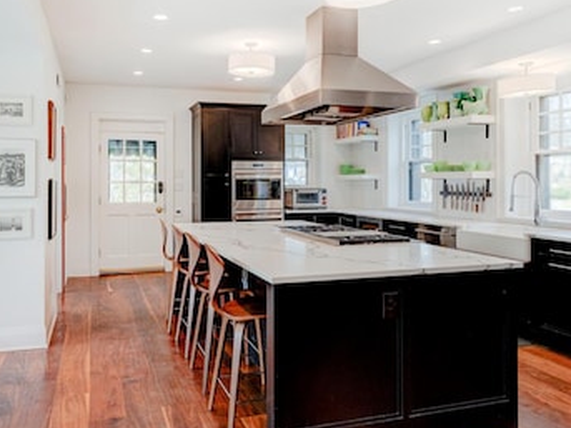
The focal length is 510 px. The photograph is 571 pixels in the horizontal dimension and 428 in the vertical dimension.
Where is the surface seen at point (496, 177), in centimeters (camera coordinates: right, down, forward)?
(209, -38, 524)

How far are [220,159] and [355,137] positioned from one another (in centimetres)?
191

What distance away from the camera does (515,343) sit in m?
2.79

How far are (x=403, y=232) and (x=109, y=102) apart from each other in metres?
4.27

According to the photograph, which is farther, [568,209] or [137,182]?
[137,182]

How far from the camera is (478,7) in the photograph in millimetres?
3968

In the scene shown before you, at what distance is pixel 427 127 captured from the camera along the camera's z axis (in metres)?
5.81

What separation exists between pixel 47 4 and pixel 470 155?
434 centimetres

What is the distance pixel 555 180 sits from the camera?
4.91 m

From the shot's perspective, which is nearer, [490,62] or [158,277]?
[490,62]

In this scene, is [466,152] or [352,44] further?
[466,152]

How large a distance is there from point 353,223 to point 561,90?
9.55ft

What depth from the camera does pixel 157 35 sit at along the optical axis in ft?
15.0

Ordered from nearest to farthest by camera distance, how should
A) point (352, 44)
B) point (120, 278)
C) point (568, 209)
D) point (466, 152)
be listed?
1. point (352, 44)
2. point (568, 209)
3. point (466, 152)
4. point (120, 278)

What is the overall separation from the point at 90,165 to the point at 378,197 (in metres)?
3.98

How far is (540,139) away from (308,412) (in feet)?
12.7

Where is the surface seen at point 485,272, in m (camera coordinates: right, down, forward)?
(1.01, 0.29, 2.71)

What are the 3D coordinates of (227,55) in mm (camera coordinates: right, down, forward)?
(-635, -1709, 5383)

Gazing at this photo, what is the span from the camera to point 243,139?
22.6 feet

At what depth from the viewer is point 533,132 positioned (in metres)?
5.05

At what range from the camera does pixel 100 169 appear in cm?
687

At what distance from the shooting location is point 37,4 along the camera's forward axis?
3.38 metres

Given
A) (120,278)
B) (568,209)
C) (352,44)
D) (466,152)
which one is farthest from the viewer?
(120,278)
